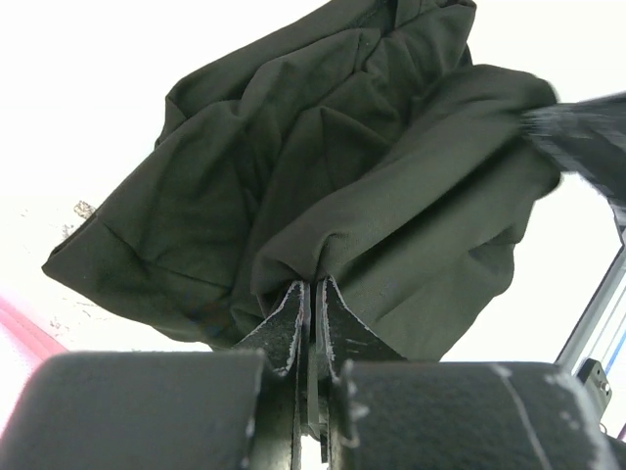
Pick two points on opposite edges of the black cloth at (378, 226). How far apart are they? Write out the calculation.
Actual span ≈ 24.2 cm
Edge pixels: (180, 80), (486, 305)
Apparent span = √((486 − 180)² + (305 − 80)²) = 380 px
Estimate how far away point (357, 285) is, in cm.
18.5
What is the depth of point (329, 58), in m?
0.221
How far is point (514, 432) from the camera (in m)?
0.030
